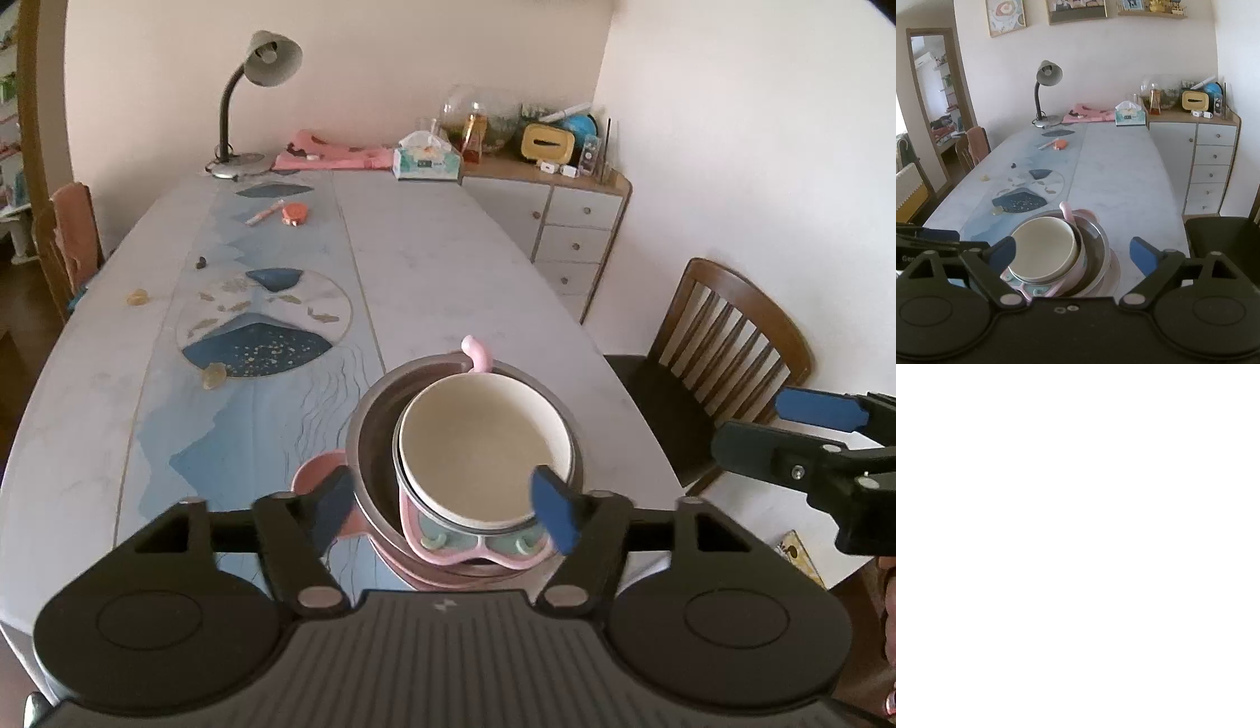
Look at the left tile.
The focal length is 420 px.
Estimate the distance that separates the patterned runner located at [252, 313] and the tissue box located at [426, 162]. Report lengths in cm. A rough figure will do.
approx. 69 cm
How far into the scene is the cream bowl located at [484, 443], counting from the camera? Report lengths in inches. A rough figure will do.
approx. 11 in
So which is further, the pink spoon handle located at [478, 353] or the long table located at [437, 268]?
the long table
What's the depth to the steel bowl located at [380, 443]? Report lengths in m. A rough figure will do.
approx. 0.31 m
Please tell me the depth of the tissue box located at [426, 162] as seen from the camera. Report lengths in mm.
approx. 985 mm
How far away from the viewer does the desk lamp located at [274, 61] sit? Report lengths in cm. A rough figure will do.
approx. 74 cm
